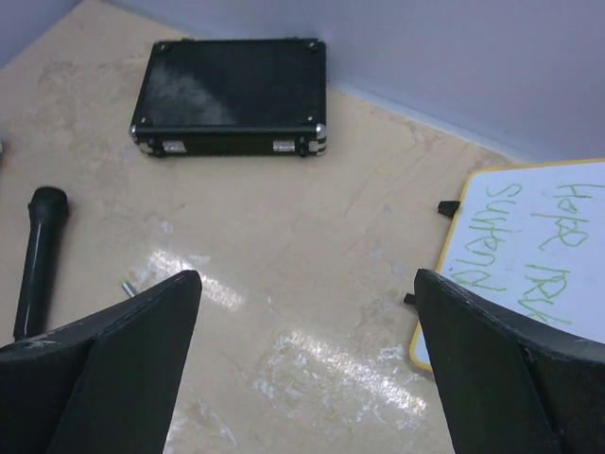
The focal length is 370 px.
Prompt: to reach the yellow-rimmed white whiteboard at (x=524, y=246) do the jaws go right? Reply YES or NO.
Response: YES

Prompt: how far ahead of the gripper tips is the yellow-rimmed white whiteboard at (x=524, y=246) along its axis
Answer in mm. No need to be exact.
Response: 186

